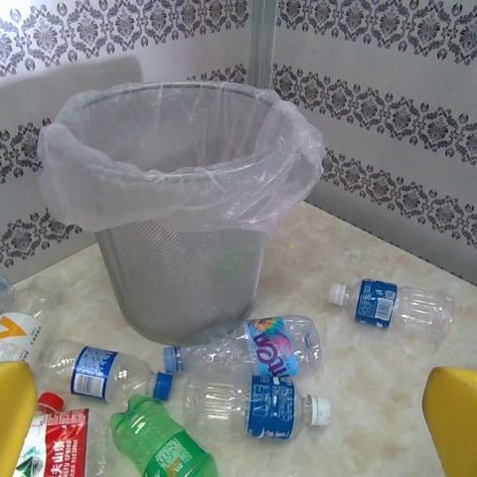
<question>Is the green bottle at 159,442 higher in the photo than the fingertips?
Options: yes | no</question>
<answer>no</answer>
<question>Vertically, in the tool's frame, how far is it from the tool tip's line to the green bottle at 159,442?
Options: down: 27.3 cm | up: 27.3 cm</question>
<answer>down: 27.3 cm</answer>
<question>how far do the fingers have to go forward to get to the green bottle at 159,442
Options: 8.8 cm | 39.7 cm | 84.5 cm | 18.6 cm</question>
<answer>18.6 cm</answer>
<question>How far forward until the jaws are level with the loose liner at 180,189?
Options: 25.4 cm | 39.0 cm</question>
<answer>25.4 cm</answer>
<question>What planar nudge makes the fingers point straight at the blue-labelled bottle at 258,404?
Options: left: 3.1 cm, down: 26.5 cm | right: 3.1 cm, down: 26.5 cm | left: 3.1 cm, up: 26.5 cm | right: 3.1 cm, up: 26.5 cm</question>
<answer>right: 3.1 cm, down: 26.5 cm</answer>
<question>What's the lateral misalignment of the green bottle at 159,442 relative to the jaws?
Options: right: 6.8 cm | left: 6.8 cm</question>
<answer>left: 6.8 cm</answer>
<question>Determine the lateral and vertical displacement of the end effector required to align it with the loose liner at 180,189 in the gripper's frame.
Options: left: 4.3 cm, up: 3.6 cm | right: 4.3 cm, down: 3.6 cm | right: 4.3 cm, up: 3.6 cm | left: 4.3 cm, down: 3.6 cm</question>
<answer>left: 4.3 cm, down: 3.6 cm</answer>
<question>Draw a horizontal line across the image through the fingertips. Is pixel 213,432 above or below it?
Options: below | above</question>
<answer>below</answer>
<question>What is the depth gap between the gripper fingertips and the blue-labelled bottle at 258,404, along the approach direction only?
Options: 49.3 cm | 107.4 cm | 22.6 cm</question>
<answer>22.6 cm</answer>
